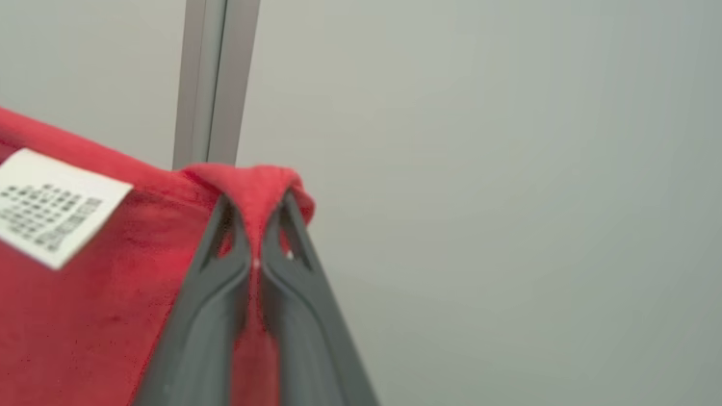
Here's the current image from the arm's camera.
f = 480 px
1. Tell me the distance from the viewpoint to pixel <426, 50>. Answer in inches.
17.3
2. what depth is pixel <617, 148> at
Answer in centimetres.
48.3
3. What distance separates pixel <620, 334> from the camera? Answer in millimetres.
580
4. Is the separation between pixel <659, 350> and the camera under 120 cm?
yes
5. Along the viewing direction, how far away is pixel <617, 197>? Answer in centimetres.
50.6
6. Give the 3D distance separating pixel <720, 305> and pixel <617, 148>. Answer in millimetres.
218
